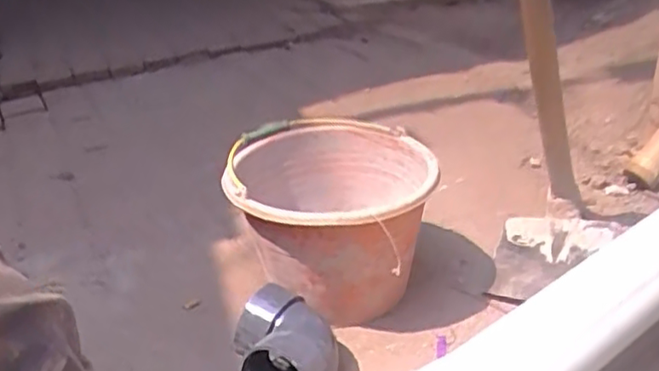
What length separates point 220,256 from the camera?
0.994 metres

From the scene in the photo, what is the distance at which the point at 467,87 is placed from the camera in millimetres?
1674

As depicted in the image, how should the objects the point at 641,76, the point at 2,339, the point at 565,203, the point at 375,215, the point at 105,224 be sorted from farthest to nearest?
the point at 641,76
the point at 105,224
the point at 565,203
the point at 375,215
the point at 2,339

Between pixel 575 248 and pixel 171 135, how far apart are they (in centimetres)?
88.6

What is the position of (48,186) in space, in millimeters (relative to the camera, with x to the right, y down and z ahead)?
(-545, 2, 1251)

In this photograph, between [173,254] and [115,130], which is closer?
[173,254]

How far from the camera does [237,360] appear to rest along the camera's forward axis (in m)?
0.761

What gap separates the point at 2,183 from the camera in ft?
4.176

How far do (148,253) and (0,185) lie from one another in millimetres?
435

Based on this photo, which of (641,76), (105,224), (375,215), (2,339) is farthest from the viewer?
(641,76)

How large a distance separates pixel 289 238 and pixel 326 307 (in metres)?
0.128

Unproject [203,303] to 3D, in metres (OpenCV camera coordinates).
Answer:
(-0.176, 0.164, 0.898)

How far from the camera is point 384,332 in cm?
81.7

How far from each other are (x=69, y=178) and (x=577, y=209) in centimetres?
92.3

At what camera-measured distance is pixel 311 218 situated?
705 millimetres

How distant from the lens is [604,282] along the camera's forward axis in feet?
2.026

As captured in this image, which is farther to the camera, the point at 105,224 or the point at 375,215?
the point at 105,224

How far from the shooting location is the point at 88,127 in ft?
4.811

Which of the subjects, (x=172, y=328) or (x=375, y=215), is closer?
(x=375, y=215)

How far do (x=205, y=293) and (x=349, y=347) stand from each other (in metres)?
0.223

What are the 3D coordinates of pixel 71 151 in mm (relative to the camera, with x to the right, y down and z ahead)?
(-526, -68, 1315)

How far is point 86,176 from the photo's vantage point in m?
1.247

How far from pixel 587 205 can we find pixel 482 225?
0.549ft
